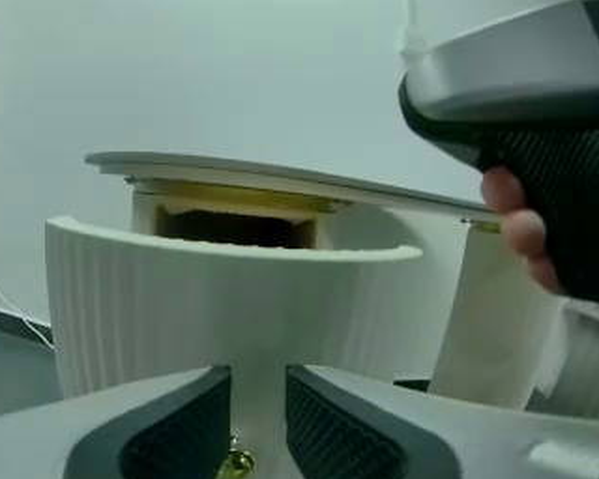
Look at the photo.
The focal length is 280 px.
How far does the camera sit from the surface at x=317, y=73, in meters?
Its depth is about 0.870 meters.
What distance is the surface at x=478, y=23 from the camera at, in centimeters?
About 88.1 centimeters from the camera.
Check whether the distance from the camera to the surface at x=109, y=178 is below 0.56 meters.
Nope.
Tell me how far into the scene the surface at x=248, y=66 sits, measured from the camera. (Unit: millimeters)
851 millimeters, roughly.
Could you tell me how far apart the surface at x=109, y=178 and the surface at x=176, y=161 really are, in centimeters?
Roughly 80.0 centimeters in a straight line.
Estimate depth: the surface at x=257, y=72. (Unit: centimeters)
Its depth is about 85.6 centimeters.
